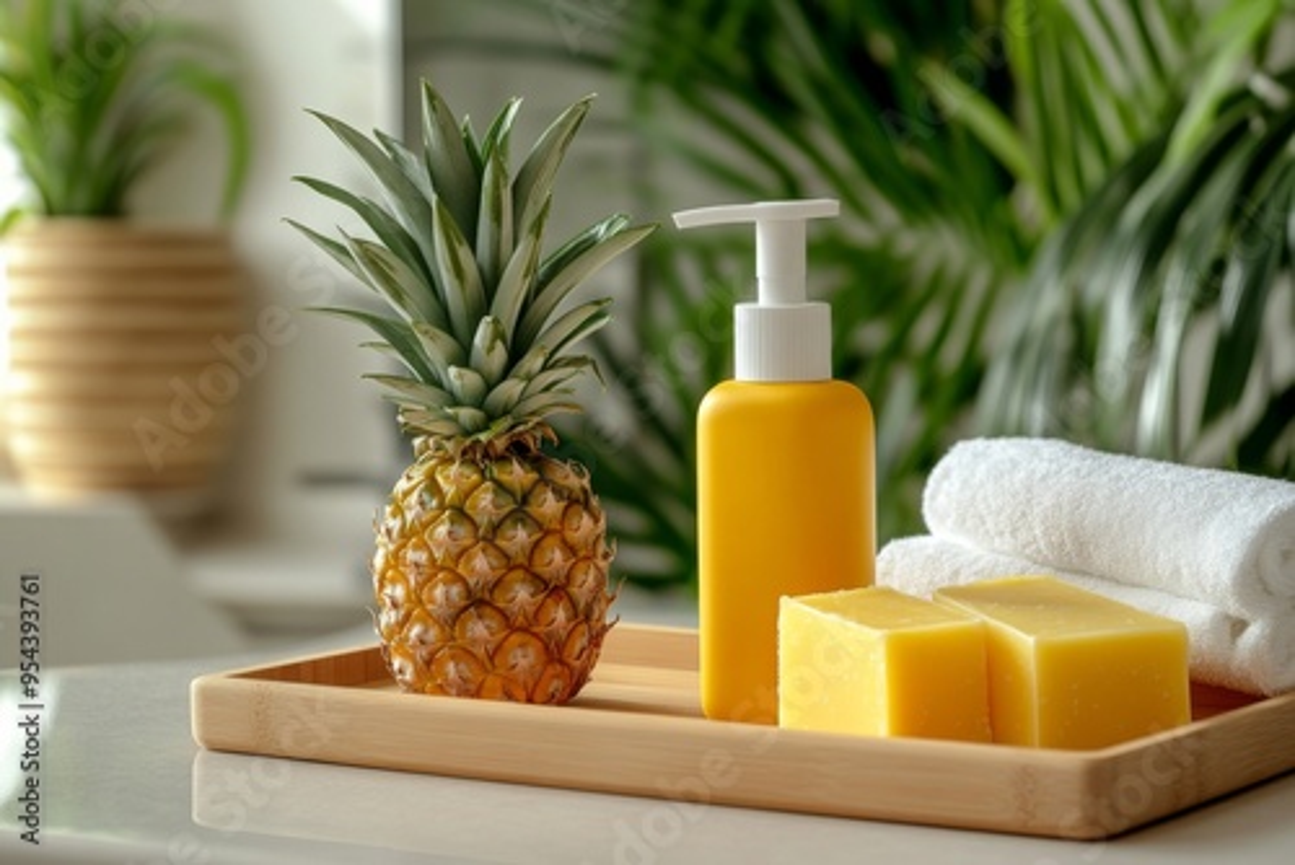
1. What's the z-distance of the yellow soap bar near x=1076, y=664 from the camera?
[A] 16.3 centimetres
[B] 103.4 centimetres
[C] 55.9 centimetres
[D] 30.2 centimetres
B
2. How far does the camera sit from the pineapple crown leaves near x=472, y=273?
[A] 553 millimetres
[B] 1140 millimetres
B
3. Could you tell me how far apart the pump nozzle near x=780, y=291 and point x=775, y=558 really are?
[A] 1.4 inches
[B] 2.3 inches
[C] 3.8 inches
C
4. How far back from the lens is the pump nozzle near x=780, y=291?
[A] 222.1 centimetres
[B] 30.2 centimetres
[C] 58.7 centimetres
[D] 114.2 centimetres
D
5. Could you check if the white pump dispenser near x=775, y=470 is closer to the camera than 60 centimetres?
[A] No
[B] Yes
A
